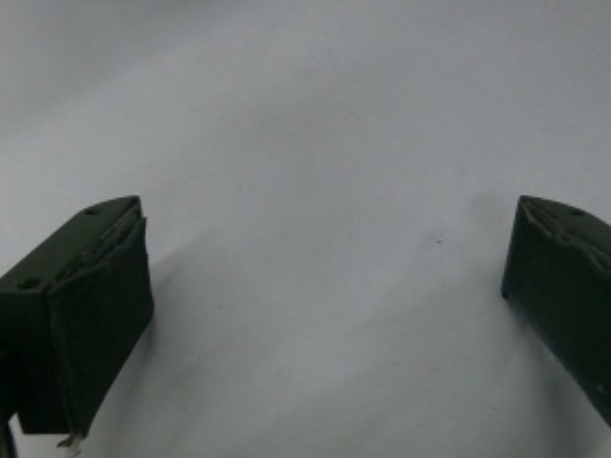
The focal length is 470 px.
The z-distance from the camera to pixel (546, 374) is 95 mm.
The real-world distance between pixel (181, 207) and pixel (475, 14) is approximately 105 mm.
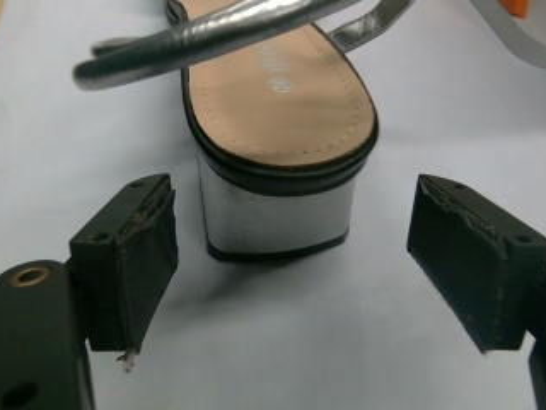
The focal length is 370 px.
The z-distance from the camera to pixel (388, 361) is 114 mm.
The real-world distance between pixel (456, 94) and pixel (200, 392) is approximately 172 mm.
